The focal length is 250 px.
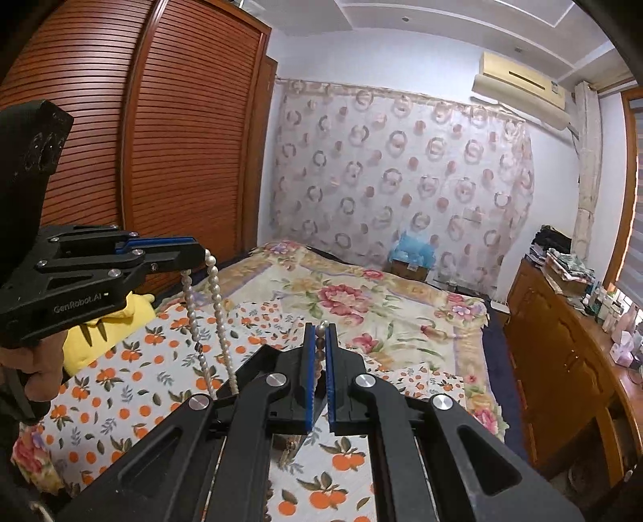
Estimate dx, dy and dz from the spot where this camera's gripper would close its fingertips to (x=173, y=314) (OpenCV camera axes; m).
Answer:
(-0.330, 0.060, 0.350)

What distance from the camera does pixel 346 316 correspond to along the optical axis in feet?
3.478

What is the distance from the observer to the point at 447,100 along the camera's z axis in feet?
4.681

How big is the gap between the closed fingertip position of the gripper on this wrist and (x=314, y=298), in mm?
1031

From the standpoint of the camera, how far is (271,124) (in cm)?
204.4

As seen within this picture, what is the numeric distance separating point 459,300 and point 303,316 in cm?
90.3

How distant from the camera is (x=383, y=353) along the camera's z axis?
86.1cm

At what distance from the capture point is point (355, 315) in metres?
1.077

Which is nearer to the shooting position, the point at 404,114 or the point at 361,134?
the point at 404,114

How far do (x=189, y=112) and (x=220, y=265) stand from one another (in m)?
0.783

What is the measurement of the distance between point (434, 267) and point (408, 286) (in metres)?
0.776

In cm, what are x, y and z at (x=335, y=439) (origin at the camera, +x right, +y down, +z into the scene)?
(2.2, 24.1, 29.5)

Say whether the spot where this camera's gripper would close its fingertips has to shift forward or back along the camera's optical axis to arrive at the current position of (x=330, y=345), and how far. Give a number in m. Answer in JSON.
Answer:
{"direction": "back", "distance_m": 0.026}

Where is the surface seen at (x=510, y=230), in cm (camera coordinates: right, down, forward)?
(155.2, -33.0, 155.9)

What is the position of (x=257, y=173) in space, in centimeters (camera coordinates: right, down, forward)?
(-58.1, -91.2, 213.0)

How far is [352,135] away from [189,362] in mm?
2024

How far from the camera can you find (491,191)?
5.071 feet

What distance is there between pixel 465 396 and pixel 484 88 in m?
2.026

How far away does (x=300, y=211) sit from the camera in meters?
2.275

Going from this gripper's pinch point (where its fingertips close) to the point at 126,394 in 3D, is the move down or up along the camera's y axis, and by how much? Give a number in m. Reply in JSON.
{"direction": "down", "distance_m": 0.168}

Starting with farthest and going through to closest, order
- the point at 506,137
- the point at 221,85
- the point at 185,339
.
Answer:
the point at 506,137 > the point at 221,85 > the point at 185,339

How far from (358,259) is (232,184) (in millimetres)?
1353

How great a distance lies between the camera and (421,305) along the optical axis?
120.4 cm

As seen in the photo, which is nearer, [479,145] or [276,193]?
[479,145]

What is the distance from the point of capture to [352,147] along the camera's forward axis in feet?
6.177

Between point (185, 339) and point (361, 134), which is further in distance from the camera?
point (361, 134)

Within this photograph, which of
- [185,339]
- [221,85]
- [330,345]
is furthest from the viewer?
[221,85]
